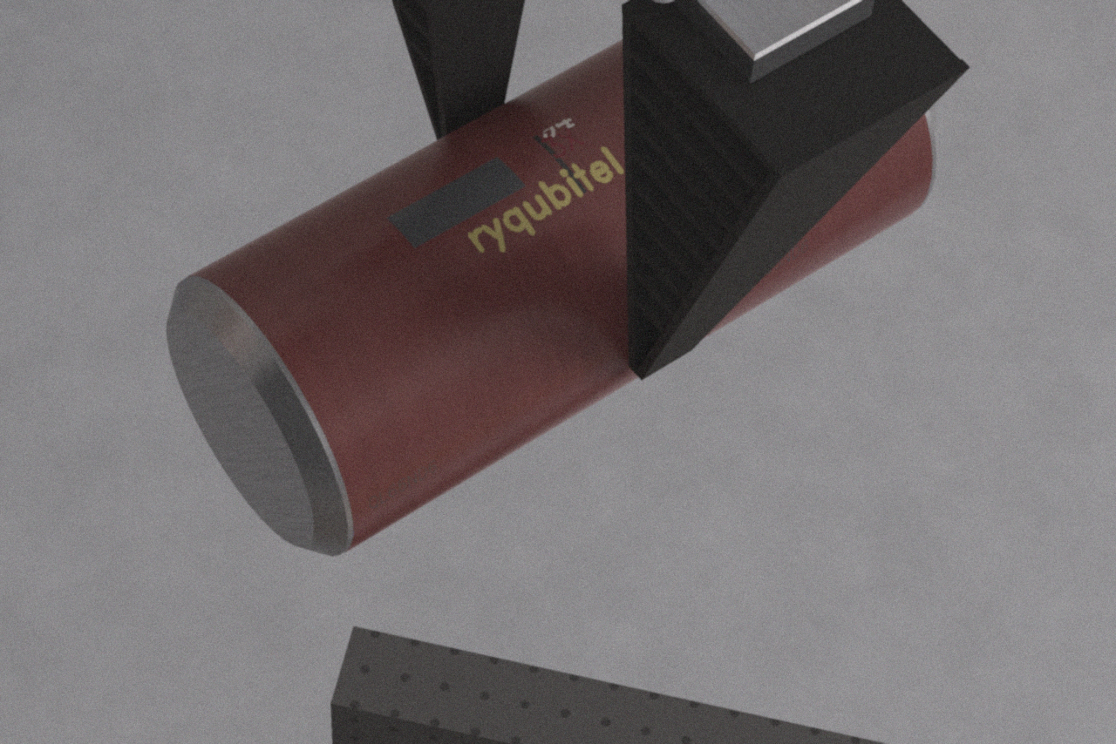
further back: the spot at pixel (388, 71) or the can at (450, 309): the spot at pixel (388, 71)
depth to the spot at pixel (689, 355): 208 cm
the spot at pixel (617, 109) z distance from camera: 50 cm
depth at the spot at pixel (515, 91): 221 cm
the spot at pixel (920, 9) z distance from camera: 227 cm
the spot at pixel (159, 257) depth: 211 cm
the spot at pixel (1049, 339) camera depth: 211 cm
